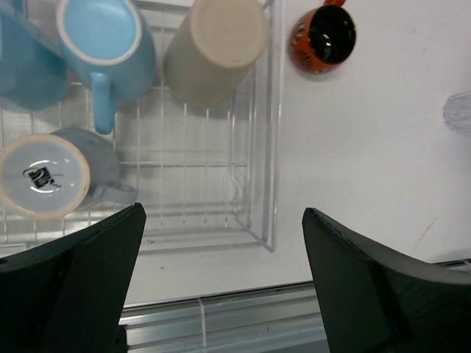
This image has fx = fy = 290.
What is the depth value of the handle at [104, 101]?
~24.0 centimeters
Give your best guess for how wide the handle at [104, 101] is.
~1.9 centimeters
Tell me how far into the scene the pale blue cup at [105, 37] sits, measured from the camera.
~20.8 centimeters
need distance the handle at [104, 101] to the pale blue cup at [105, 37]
~5.2 centimeters
